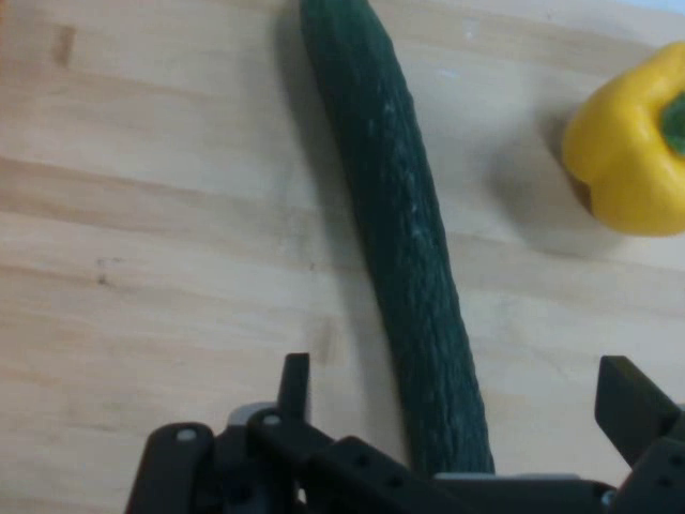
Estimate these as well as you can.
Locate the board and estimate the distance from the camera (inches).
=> (x=162, y=214), 11.9 inches
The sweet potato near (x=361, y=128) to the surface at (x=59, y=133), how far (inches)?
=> not visible
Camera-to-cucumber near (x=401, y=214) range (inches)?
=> 11.1
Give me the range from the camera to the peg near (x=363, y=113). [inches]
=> can't see any peg
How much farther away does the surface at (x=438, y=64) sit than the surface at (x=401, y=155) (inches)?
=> 1.9
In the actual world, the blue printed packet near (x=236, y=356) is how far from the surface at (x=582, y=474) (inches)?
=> not visible
